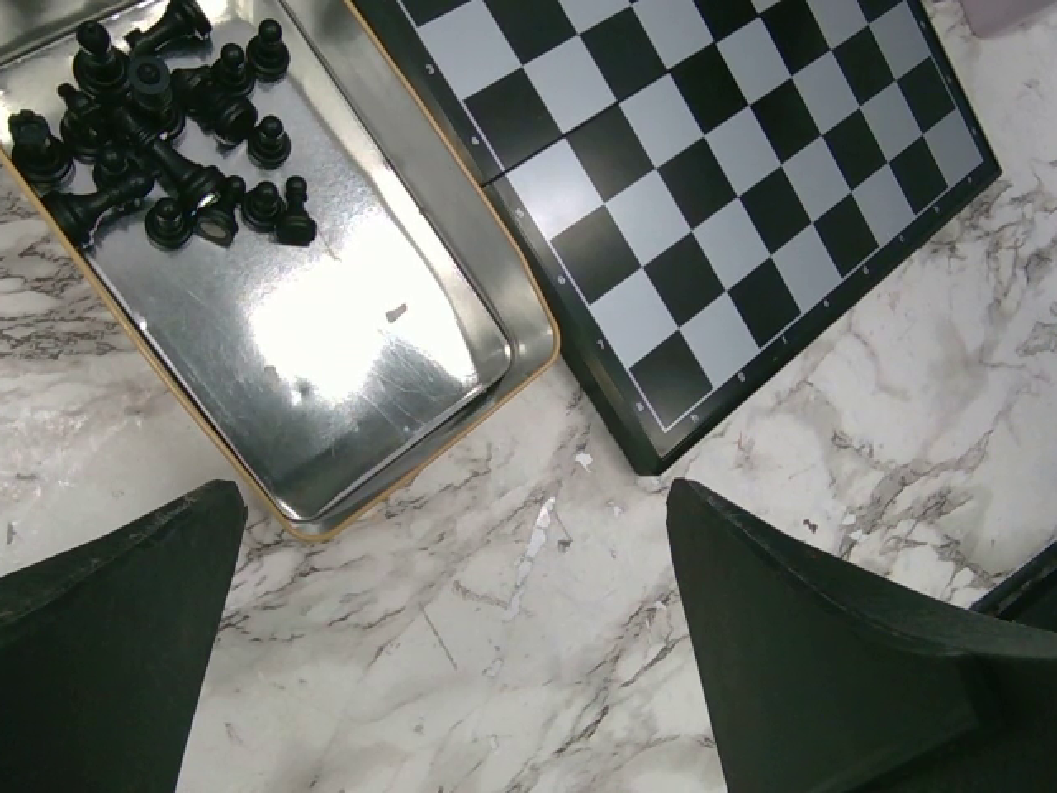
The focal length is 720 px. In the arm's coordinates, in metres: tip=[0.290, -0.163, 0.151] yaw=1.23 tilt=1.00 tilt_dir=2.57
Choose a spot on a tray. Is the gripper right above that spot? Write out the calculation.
Tray: at (337, 351)
Spot straight below the gripper: (343, 483)
Error right in the picture ≈ -0.004 m
Error up in the picture ≈ 0.052 m
Picture right, in the arm's axes = (cos(yaw), sin(yaw)) = (cos(1.23), sin(1.23)) = (0.334, 0.942)
Picture up, in the arm's axes = (-sin(yaw), cos(yaw)) = (-0.942, 0.334)
Move = error right × picture right + error up × picture up = -0.004 × (0.334, 0.942) + 0.052 × (-0.942, 0.334) = (-0.050, 0.014) m
New position = tip + move = (0.290, -0.163) + (-0.050, 0.014) = (0.240, -0.149) m
Length of the move = √((-0.050)² + 0.014²) = 0.052 m
Lined up (within 0.02 m)? 0.052 ≥ 0.02, so no
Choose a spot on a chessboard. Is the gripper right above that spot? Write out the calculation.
Chessboard: at (725, 149)
Spot straight below the gripper: (343, 483)
Error right in the picture ≈ 0.167 m
Error up in the picture ≈ 0.152 m
Picture right, in the arm's axes = (cos(yaw), sin(yaw)) = (cos(1.23), sin(1.23)) = (0.334, 0.942)
Picture up, in the arm's axes = (-sin(yaw), cos(yaw)) = (-0.942, 0.334)
Move = error right × picture right + error up × picture up = 0.167 × (0.334, 0.942) + 0.152 × (-0.942, 0.334) = (-0.087, 0.208) m
New position = tip + move = (0.290, -0.163) + (-0.087, 0.208) = (0.203, 0.045) m
Length of the move = √((-0.087)² + 0.208²) = 0.225 m
Lined up (within 0.02 m)? 0.225 ≥ 0.02, so no
